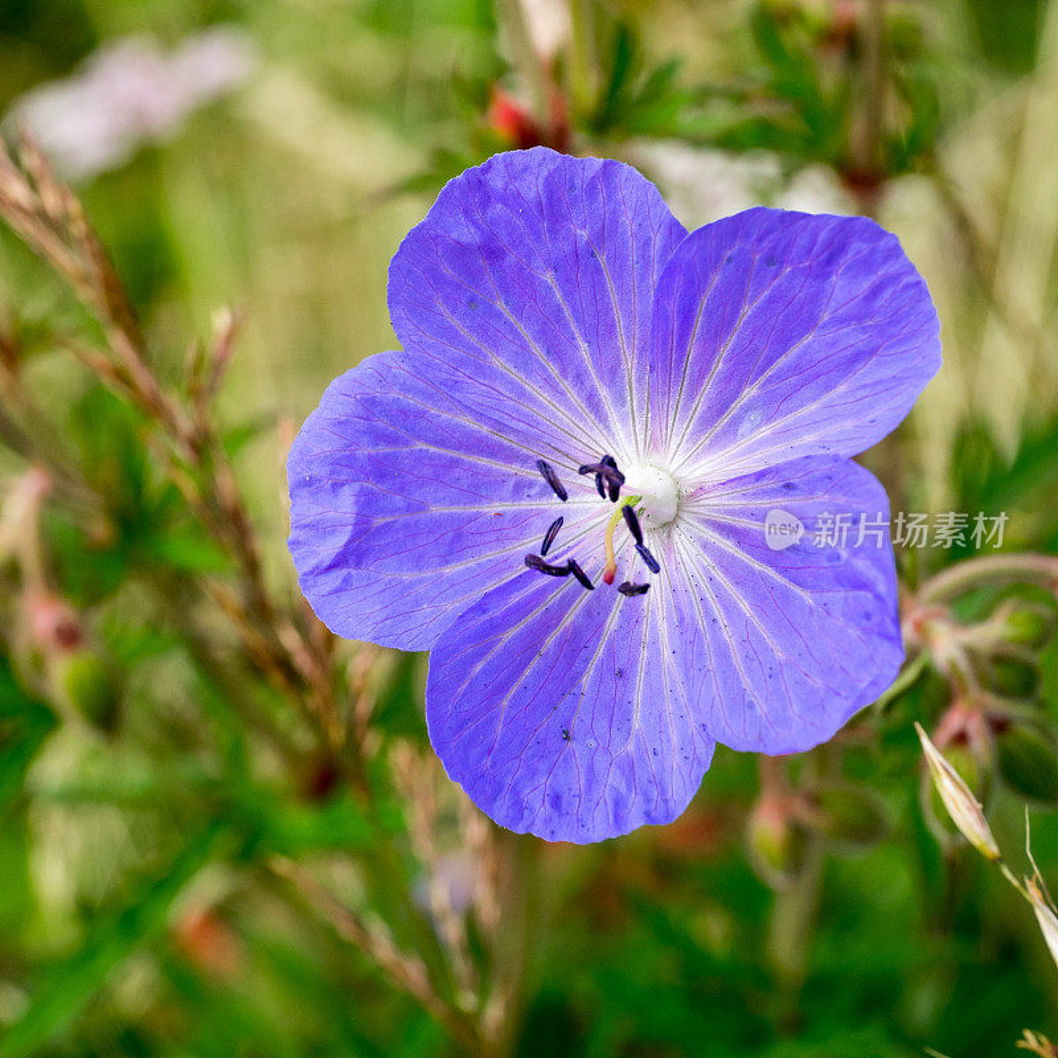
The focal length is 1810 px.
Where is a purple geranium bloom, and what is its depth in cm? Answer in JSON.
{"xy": [618, 487], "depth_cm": 10.9}
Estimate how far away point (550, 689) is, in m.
0.110
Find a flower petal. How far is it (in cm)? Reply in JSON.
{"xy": [417, 504], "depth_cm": 11.0}
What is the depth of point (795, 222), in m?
0.099
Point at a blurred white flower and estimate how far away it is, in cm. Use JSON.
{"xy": [130, 98], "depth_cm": 25.8}
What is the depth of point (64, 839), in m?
0.208
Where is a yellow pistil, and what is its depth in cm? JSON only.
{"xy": [610, 538], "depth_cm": 10.7}
